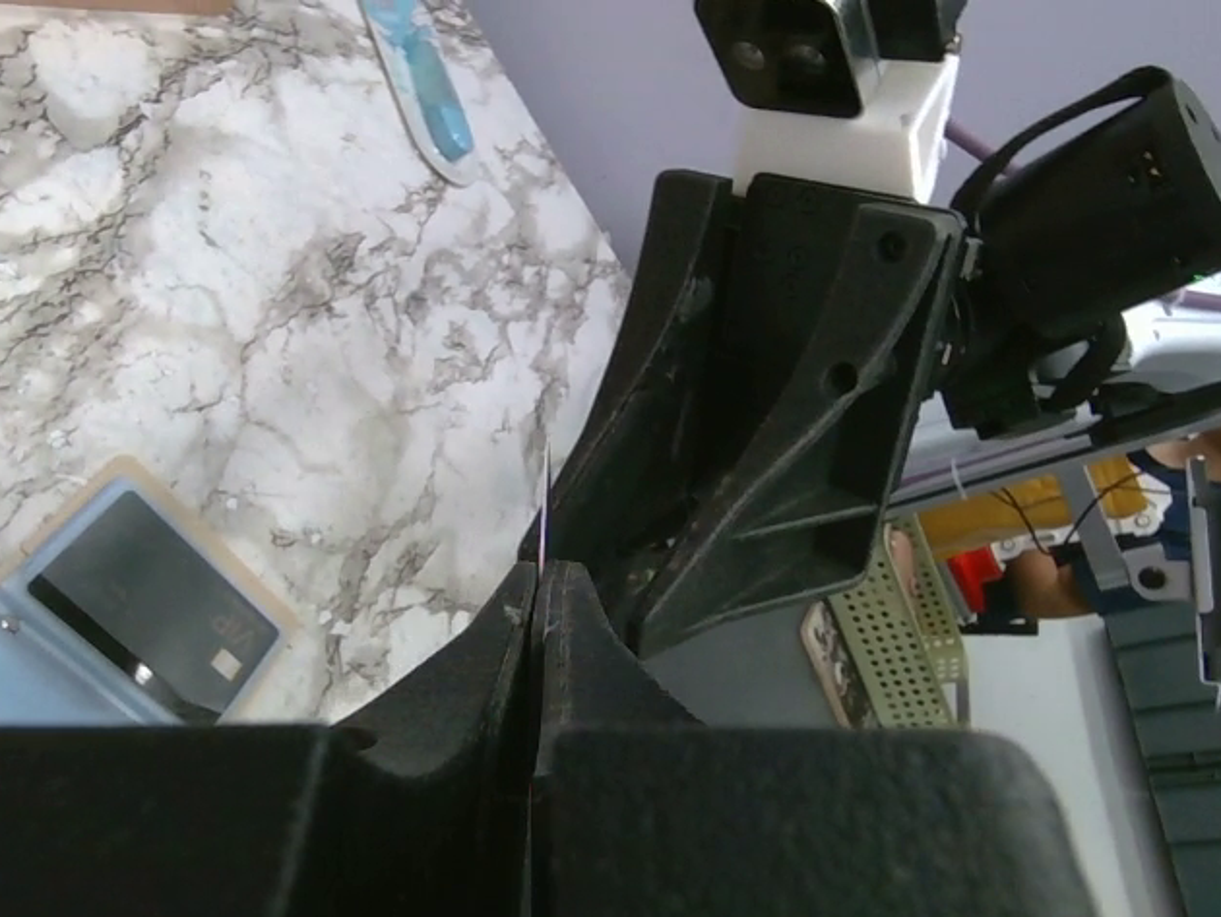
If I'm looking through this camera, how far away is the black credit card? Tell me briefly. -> The distance from the camera to the black credit card is 31.2 cm.
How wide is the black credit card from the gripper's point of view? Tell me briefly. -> The black credit card is roughly 5.2 cm across.
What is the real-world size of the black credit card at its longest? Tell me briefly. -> Taking its longest dimension, the black credit card measures about 8.4 cm.
